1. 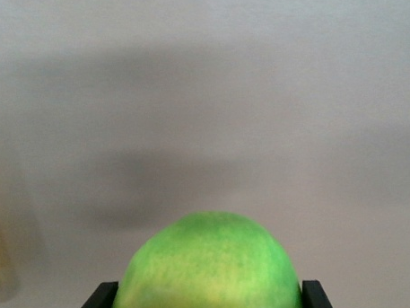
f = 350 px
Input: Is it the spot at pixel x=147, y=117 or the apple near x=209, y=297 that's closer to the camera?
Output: The apple near x=209, y=297
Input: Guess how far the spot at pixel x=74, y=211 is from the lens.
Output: 367 millimetres
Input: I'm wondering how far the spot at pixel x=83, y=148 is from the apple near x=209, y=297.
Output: 258 millimetres
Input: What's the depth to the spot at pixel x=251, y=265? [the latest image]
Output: 126 millimetres
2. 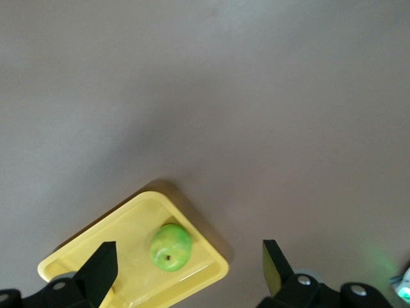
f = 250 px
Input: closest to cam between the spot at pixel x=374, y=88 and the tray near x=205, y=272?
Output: The spot at pixel x=374, y=88
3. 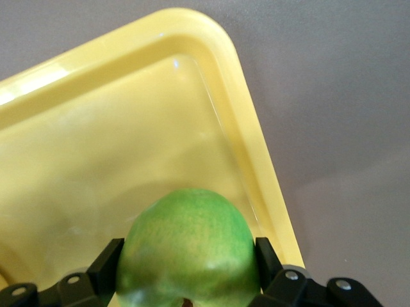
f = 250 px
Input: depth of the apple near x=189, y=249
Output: 118 millimetres
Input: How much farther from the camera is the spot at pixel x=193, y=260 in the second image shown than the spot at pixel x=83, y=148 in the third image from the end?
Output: 210 millimetres
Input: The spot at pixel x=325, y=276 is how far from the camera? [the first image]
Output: 379 millimetres
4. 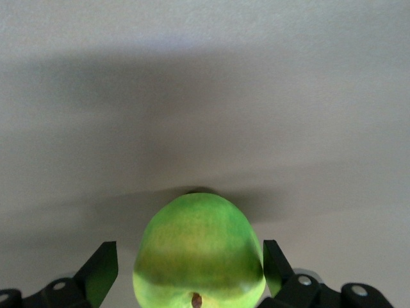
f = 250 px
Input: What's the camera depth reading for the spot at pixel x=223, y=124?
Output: 157 millimetres
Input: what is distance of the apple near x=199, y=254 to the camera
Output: 130 millimetres
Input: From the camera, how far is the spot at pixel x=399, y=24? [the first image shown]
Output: 278 millimetres
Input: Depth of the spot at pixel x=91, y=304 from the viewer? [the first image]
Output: 132 millimetres
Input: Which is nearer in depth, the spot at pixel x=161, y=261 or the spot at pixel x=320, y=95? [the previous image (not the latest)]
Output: The spot at pixel x=161, y=261
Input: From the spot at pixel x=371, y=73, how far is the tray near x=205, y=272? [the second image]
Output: 505 millimetres
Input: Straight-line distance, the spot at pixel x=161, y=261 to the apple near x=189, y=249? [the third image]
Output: 14 millimetres
